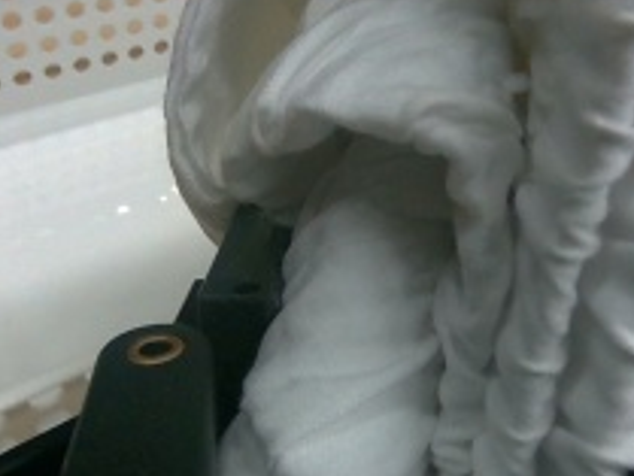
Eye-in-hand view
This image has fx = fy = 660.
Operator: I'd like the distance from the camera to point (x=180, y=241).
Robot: Roughly 31 centimeters from the viewpoint.
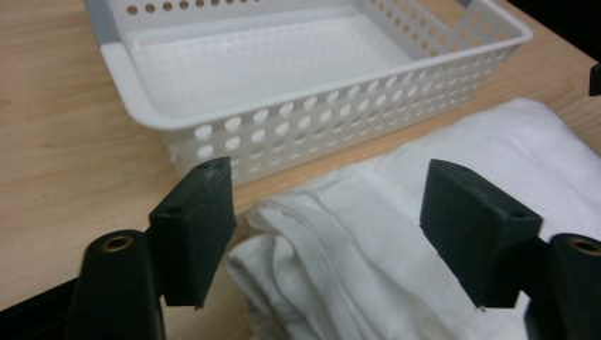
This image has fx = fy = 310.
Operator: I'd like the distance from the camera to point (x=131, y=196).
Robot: Roughly 19 centimeters from the viewpoint.
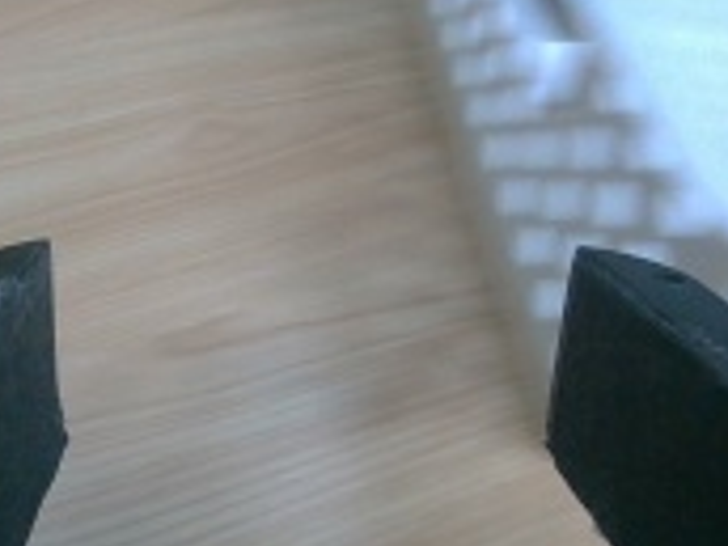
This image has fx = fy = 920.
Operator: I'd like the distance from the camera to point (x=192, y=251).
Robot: Roughly 22 centimeters from the viewpoint.
